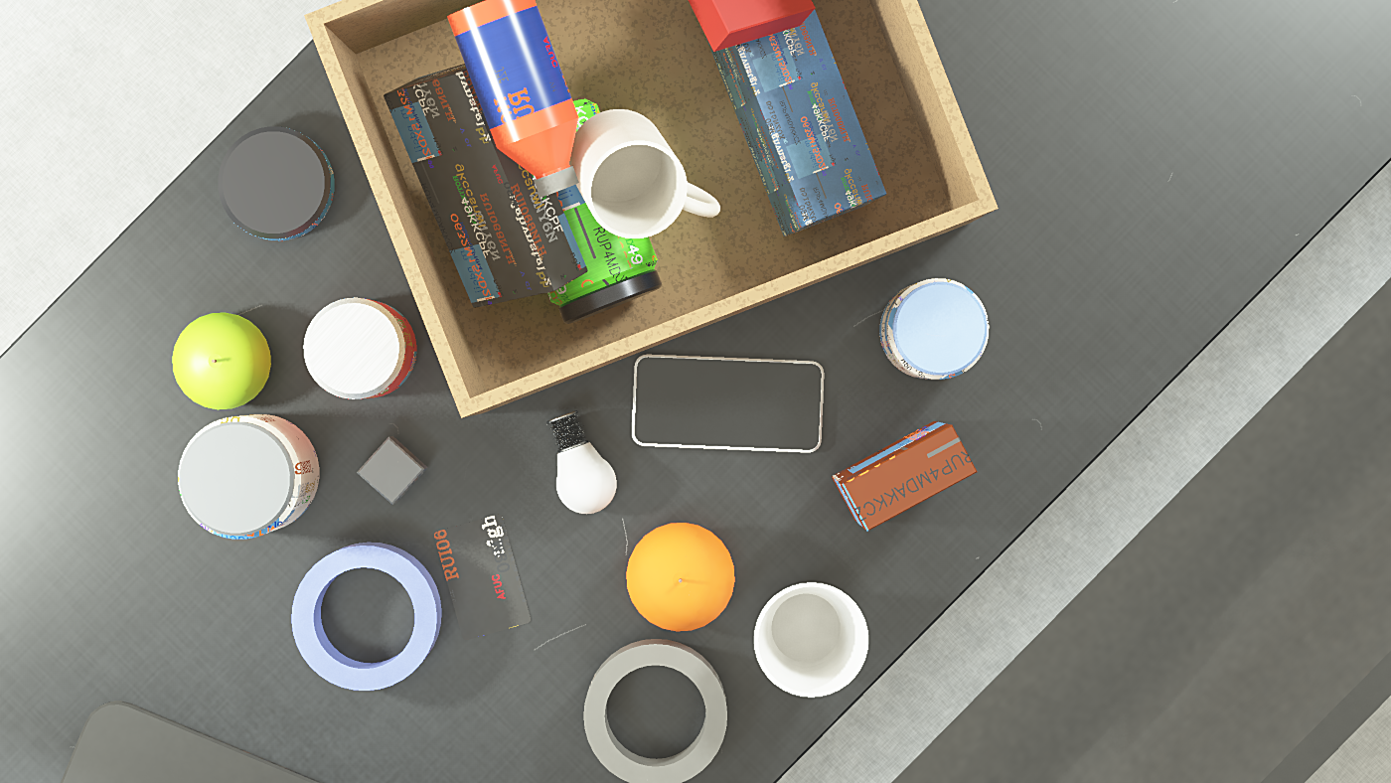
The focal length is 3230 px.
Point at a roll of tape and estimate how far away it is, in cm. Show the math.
Pixel: (638, 764)
Edge pixels: (584, 710), (726, 710)
Span in pixels = 726 - 584 = 142 px
Physical span ≈ 10.6 cm
Depth = focal length · physical span / span in pixels = 3230 · 10.6 / 142 = 241.1 cm
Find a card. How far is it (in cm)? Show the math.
Pixel: (482, 576)
Edge pixels: (467, 522), (497, 631)
Span in pixels = √((497 - 467)² + (631 - 522)²) = 113 px
Physical span ≈ 8.6 cm
Depth = focal length · physical span / span in pixels = 3230 · 8.6 / 113 = 245.8 cm
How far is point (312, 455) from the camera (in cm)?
242.9
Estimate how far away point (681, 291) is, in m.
2.458
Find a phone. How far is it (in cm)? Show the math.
Pixel: (727, 403)
Edge pixels: (633, 399), (821, 407)
Span in pixels = √((821 - 633)² + (407 - 399)²) = 188 px
Physical span ≈ 14.3 cm
Depth = focal length · physical span / span in pixels = 3230 · 14.3 / 188 = 245.7 cm
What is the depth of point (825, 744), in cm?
328.2
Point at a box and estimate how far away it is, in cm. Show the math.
Pixel: (482, 194)
Edge pixels: (438, 72), (533, 294)
Span in pixels = √((533 - 438)² + (294 - 72)²) = 241 px
Physical span ≈ 17.6 cm
Depth = focal length · physical span / span in pixels = 3230 · 17.6 / 241 = 235.9 cm
